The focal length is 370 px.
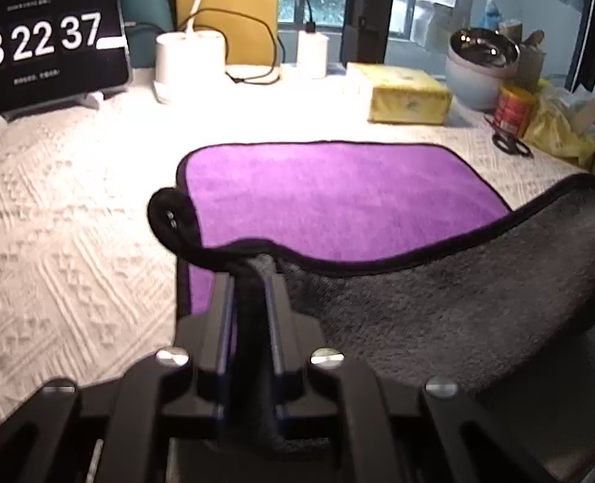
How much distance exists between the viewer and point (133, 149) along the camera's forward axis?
322mm

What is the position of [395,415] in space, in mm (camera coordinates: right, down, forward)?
(22, 37, 72)

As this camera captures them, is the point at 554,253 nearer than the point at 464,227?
Yes

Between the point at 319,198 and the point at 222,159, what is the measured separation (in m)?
0.10

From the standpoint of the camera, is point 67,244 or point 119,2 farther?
point 119,2

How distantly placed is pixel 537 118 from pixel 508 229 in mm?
356

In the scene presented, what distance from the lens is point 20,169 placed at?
27.4 cm

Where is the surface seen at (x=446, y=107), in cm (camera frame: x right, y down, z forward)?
(20.0, -16.6, 43.3)

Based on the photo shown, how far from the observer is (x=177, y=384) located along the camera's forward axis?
76 millimetres

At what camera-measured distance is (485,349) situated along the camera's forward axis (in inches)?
6.16

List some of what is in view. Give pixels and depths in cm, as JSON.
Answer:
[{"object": "tablet clock", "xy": [37, 44], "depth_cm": 32.3}, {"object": "counter", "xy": [7, 228], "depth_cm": 22.0}, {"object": "towel", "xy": [339, 198], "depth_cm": 30.0}]

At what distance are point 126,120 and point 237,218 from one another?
0.21 m

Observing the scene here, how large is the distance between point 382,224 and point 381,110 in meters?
0.20

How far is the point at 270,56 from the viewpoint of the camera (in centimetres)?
48.6

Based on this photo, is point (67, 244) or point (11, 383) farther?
point (67, 244)

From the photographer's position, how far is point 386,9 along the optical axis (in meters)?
0.58

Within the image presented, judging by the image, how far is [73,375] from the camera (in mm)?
160

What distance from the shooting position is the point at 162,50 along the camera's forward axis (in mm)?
397
